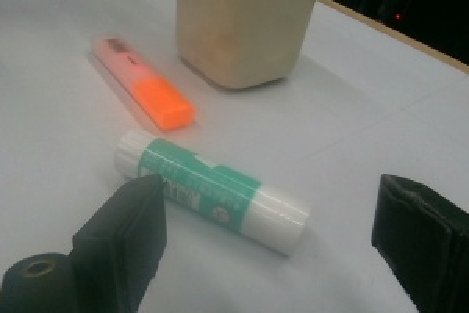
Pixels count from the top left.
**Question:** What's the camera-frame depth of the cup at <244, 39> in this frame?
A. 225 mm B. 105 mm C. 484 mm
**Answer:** A

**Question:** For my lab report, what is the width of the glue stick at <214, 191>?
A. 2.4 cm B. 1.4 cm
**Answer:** A

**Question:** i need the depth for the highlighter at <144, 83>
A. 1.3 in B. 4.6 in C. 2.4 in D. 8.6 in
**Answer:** D

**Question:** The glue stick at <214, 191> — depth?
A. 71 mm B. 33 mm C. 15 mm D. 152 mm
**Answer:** D

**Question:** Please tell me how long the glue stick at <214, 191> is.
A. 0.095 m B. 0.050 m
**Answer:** A

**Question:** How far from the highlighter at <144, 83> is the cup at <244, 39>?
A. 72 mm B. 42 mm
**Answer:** A

